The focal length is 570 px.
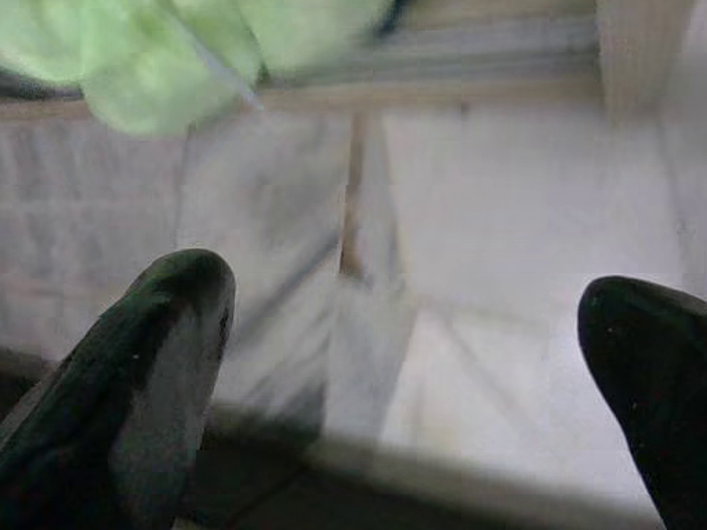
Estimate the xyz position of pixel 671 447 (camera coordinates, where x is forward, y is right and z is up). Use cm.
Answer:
(7.5, 4.3, -2.5)

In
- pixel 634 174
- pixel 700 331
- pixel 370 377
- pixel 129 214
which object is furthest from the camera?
pixel 129 214

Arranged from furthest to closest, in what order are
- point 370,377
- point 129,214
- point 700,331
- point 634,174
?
point 129,214
point 370,377
point 634,174
point 700,331

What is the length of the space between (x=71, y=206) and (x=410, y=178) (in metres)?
0.589

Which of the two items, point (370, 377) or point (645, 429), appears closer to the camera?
point (645, 429)

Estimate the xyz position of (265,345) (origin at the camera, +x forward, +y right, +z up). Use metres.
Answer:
(0.803, -0.124, -0.114)

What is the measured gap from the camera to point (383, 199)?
74.1 centimetres

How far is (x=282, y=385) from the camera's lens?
79.4 cm

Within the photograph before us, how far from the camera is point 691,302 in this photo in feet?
0.252

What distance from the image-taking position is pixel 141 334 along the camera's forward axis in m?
0.071

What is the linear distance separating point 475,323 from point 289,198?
30.9 cm

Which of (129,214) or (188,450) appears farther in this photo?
(129,214)

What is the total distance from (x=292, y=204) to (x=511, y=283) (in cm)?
31.7

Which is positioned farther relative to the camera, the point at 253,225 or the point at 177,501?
the point at 253,225

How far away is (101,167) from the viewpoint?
0.926m

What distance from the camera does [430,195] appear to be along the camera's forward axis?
2.331ft

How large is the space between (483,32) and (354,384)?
0.456 m

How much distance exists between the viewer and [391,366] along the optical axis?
71.7 centimetres

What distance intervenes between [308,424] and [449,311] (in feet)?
0.839

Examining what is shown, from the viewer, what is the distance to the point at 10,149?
39.30 inches

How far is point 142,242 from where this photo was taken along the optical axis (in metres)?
0.890

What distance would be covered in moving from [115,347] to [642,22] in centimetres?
37.0

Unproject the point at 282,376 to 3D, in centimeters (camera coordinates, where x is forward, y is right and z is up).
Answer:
(79.3, -9.9, -15.6)
